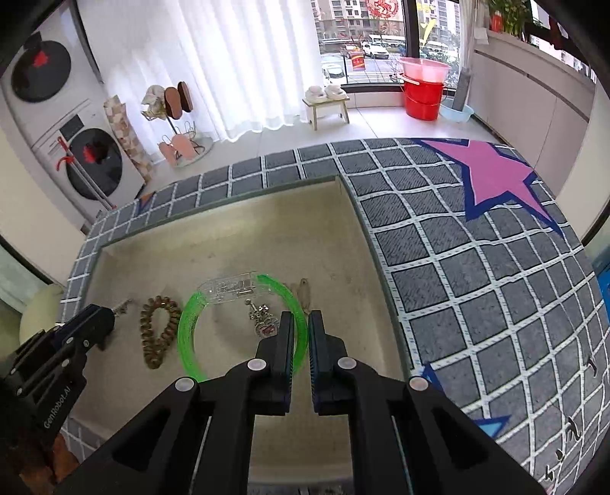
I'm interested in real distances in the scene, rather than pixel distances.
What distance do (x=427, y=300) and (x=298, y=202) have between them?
0.13m

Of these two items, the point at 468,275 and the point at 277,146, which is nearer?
the point at 468,275

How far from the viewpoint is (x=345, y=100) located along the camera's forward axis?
122.4 cm

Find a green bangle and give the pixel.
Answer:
[187,324]

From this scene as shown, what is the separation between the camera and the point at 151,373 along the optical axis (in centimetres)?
15.0

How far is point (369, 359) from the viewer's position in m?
0.14

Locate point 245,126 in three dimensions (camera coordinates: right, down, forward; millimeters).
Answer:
(-395, -993, 1513)

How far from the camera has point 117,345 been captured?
169mm

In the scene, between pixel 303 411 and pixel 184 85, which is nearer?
pixel 303 411

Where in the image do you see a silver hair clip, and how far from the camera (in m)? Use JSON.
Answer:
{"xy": [122, 307], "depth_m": 0.190}

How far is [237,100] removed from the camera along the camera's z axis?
4.340 ft

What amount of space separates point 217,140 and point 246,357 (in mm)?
1846

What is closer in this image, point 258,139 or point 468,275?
point 468,275

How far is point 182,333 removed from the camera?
122 mm

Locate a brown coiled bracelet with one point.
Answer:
(153, 335)

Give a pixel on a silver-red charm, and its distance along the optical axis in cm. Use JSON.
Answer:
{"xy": [263, 320], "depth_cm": 15.6}

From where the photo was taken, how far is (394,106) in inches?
57.60

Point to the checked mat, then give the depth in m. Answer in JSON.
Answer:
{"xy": [477, 286], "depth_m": 0.144}

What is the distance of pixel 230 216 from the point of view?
205 millimetres

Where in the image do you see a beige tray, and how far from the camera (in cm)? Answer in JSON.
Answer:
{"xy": [229, 229], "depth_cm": 21.1}

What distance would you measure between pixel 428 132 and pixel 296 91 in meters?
0.94

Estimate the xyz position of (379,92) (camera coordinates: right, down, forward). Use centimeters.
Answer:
(61.6, -127.2, 137.0)

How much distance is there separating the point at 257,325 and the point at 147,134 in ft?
6.53
